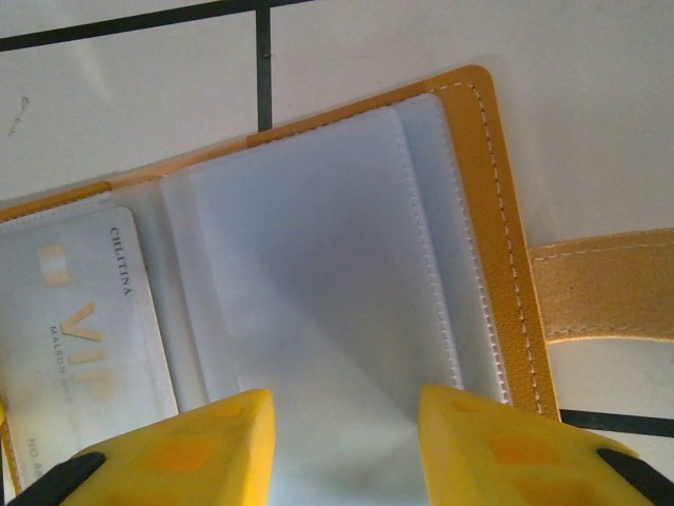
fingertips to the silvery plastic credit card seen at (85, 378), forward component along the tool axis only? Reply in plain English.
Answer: The gripper's remaining advance to be level with the silvery plastic credit card seen at (85, 378) is 2.0 centimeters.
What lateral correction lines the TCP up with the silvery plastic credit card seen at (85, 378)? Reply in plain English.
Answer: Measured sideways from the fingers, the position of the silvery plastic credit card seen at (85, 378) is 7.2 centimeters left.
